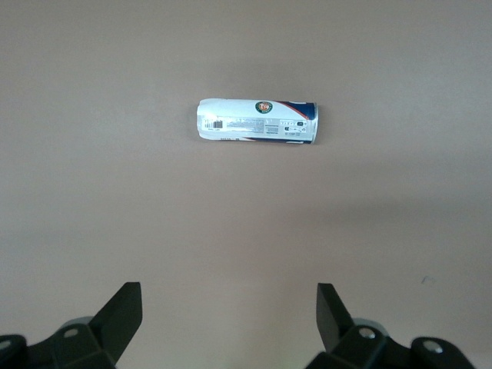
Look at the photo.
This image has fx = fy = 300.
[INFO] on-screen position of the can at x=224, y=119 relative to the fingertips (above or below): Above.
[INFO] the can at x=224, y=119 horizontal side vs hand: Left.
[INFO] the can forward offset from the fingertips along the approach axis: 368 mm.
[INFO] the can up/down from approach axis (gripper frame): Up by 149 mm.
